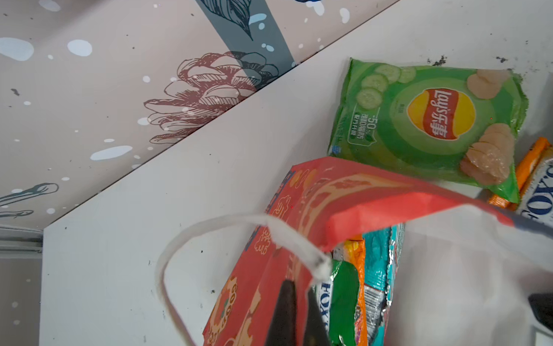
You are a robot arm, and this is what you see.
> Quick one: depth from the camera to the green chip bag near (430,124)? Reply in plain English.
I'd say 292mm.
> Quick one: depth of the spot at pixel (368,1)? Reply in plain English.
I'd say 406mm.
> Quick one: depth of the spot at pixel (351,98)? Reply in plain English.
I'd say 351mm.
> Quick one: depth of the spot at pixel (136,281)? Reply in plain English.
I'd say 438mm.
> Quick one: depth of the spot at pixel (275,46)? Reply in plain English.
I'd say 419mm.
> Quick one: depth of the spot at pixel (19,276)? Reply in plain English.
I'd say 547mm.
